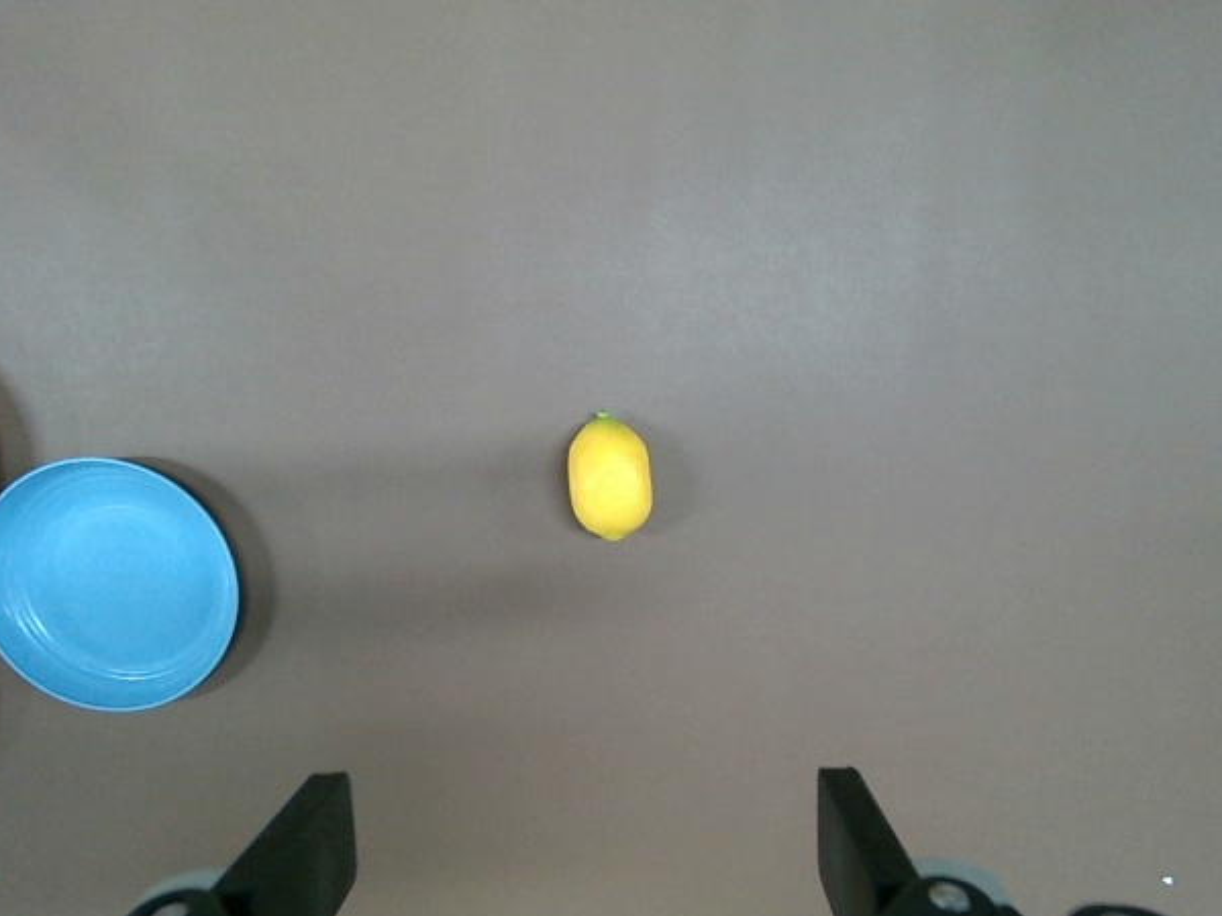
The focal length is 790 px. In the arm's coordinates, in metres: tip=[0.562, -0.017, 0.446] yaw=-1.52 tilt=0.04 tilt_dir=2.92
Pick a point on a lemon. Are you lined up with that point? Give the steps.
Lemon: at (608, 474)
Spot straight below the gripper: (624, 493)
Offset right in the picture ≈ -0.010 m
Offset up in the picture ≈ 0.014 m
Picture right, in the arm's axes = (cos(yaw), sin(yaw)) = (cos(-1.52), sin(-1.52)) = (0.051, -0.999)
Picture up, in the arm's axes = (-sin(yaw), cos(yaw)) = (0.999, 0.051)
Move = offset right * picture right + offset up * picture up = -0.010 * (0.051, -0.999) + 0.014 * (0.999, 0.051) = (0.013, 0.011) m
Goal = tip + move = (0.562, -0.017) + (0.013, 0.011) = (0.575, -0.006) m
Distance to move = sqrt(0.013^2 + 0.011^2) = 0.017 m
Lined up (within 0.02 m)? 0.017 < 0.02, so yes
